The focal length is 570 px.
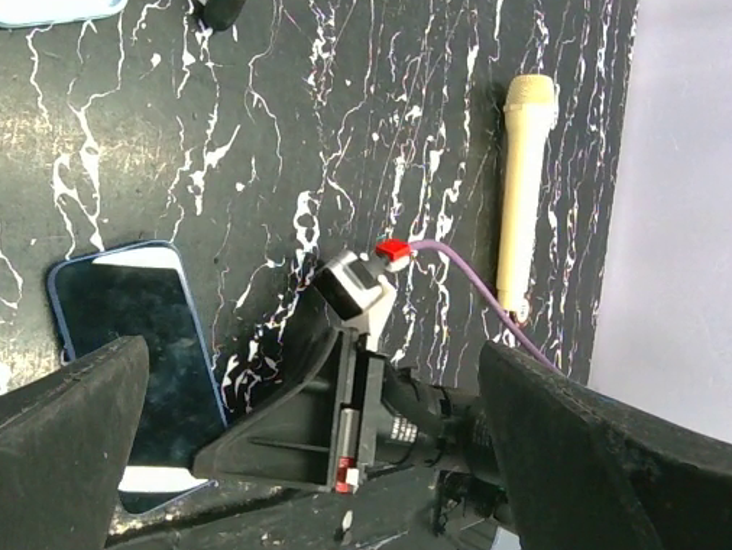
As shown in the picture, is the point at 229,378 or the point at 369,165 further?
the point at 369,165

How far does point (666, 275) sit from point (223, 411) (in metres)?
0.659

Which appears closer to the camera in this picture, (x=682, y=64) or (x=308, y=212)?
(x=308, y=212)

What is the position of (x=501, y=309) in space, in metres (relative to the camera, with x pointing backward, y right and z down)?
(-0.593, 0.137, 0.035)

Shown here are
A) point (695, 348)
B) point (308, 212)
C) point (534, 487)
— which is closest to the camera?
point (534, 487)

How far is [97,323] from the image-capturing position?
0.298 meters

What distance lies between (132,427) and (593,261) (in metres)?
0.760

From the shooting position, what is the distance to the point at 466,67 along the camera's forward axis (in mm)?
533

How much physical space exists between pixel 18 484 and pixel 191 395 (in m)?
0.270

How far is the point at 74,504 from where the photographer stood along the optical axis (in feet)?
0.331

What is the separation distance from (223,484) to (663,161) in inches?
28.41

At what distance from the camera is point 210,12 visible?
324mm

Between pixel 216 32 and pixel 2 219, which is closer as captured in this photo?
pixel 2 219

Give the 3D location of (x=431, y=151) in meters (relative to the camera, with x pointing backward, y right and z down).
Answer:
(-0.507, 0.057, -0.109)

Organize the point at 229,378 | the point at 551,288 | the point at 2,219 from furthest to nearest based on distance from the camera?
the point at 551,288 > the point at 229,378 > the point at 2,219

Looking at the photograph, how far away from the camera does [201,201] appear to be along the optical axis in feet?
1.129

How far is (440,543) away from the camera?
59.1 cm

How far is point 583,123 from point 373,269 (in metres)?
0.471

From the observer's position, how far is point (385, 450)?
0.355 m

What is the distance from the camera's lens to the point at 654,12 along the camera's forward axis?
0.833 meters

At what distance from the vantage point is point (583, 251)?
2.524 feet

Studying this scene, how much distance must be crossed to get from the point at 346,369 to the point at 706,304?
61.2 centimetres

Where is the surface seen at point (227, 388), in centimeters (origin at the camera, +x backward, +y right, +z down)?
(-37.2, -9.3, 7.6)
